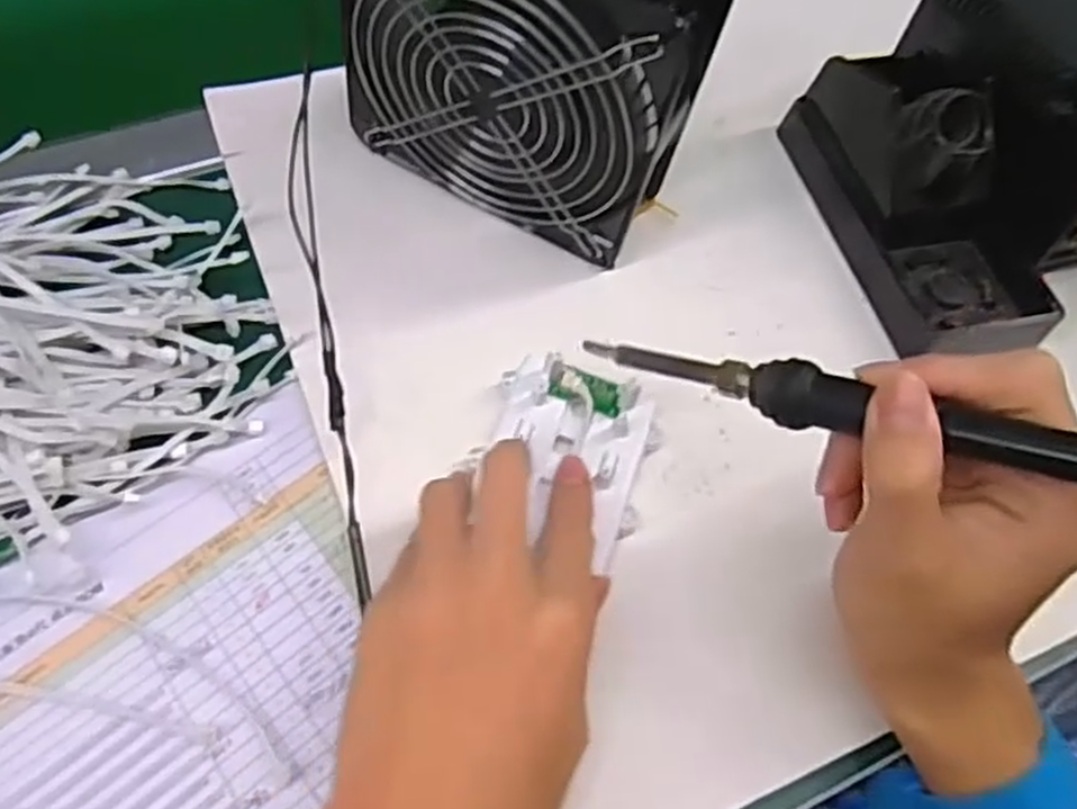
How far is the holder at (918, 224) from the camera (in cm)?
42.2
